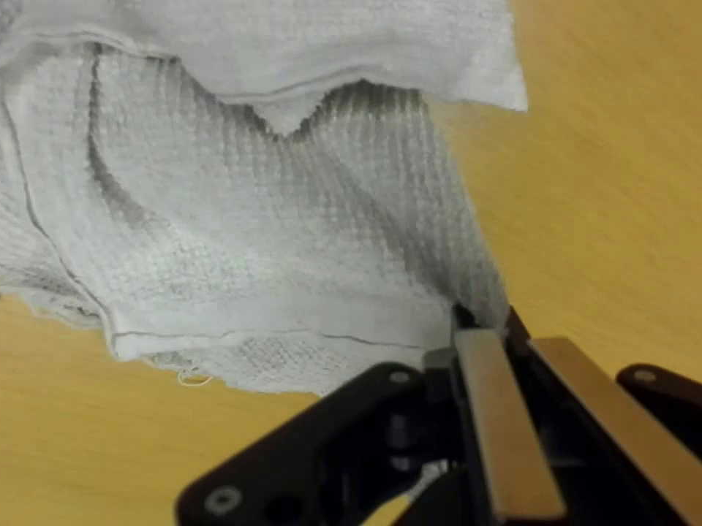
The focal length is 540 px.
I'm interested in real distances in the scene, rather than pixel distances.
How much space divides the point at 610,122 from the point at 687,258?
12.8 cm

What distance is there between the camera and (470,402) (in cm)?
10.1

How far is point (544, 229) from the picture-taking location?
30.6 centimetres

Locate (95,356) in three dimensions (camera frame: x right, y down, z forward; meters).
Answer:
(-0.135, 0.050, 0.296)

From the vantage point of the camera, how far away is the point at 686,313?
36.8 cm

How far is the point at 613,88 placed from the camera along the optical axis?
26.8 centimetres

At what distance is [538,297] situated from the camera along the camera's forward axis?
1.093ft

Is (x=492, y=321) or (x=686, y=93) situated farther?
(x=686, y=93)

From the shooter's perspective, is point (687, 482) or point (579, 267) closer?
point (687, 482)

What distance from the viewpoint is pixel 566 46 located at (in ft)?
0.83

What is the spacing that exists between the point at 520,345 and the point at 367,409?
5.5 cm

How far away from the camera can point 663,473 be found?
79mm

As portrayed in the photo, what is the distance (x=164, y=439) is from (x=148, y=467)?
0.086 ft

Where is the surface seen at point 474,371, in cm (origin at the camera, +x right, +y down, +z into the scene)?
(2.7, 2.3, 11.4)

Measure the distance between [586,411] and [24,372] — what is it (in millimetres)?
290

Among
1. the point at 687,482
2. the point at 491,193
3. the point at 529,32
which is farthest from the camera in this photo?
the point at 491,193

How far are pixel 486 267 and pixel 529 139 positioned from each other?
150 millimetres

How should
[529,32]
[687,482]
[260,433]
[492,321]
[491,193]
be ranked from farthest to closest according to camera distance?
[260,433]
[491,193]
[529,32]
[492,321]
[687,482]

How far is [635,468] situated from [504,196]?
222 mm

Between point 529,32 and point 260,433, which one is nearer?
point 529,32

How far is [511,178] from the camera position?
28.5cm

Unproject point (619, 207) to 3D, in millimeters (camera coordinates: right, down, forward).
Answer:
(159, -33, 308)

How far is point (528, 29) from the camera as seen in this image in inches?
9.64
